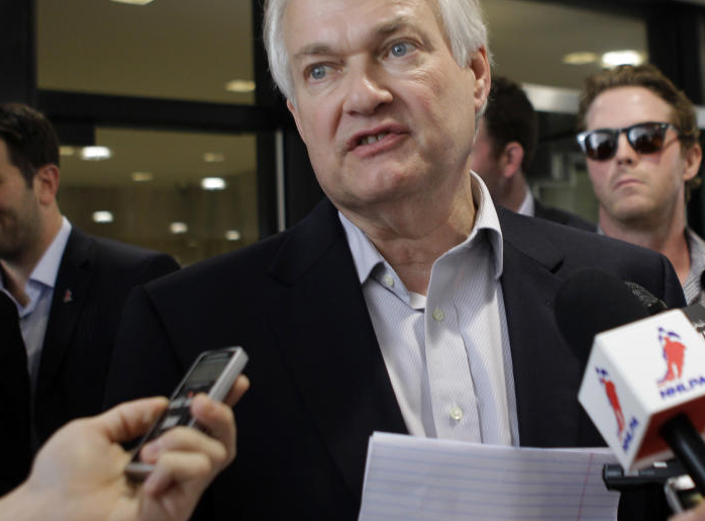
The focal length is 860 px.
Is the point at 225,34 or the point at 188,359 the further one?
the point at 225,34

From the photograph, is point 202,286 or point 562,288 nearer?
point 562,288

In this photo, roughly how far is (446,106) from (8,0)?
2335 millimetres

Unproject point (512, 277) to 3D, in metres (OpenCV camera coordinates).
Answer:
(0.29, 0.03, 1.57)

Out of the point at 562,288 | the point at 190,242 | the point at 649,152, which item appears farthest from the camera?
the point at 190,242

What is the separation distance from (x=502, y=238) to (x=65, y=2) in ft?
8.85

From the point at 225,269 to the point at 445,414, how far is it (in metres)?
0.46

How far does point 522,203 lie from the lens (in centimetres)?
354

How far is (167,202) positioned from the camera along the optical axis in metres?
3.84

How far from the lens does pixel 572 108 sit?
4.62 metres

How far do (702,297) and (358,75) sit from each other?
1472 mm

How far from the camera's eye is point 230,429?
3.03 feet

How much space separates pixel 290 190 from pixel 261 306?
264 centimetres

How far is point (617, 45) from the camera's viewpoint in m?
5.57

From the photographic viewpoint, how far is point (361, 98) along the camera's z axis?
1474mm

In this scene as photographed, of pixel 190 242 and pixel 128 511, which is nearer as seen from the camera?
pixel 128 511

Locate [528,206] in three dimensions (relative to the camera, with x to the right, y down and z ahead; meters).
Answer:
(0.72, -0.22, 3.55)

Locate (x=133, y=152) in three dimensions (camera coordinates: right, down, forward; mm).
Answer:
(-963, -476, 3750)

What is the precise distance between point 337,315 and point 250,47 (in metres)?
2.89

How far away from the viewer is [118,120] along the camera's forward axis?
364 centimetres

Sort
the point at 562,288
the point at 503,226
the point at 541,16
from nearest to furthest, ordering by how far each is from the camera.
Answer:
the point at 562,288, the point at 503,226, the point at 541,16

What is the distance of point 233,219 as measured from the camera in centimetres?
404

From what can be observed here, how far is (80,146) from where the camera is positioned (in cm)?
360
